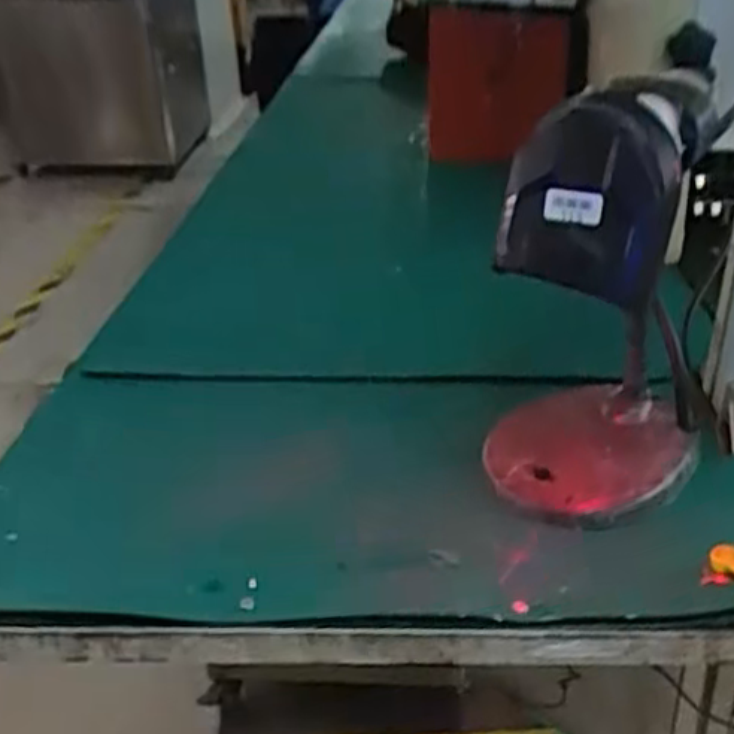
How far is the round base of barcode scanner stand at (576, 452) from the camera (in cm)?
54.1
